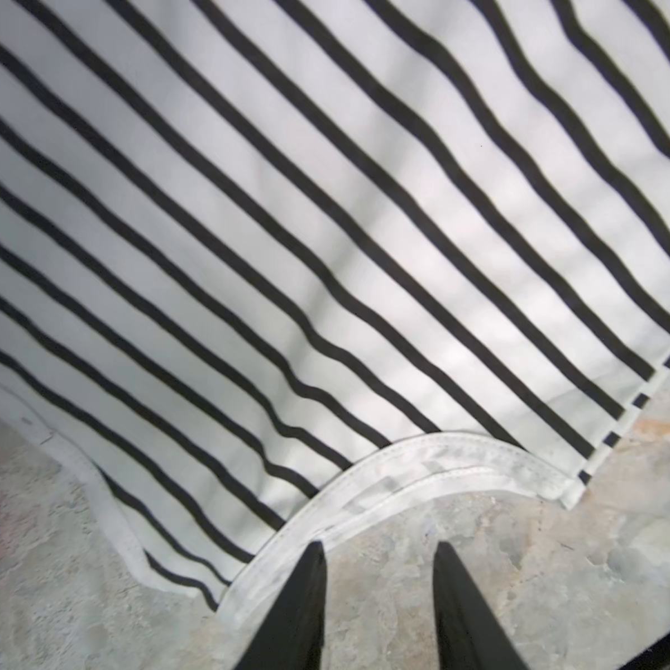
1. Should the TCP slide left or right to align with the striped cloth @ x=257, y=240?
left
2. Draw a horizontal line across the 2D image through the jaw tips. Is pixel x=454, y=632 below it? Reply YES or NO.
YES
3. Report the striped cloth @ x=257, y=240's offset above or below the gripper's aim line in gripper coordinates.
5.7 cm up
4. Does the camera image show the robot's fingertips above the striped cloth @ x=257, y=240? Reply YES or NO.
NO
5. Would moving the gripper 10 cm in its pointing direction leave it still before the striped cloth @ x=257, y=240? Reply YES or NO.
NO
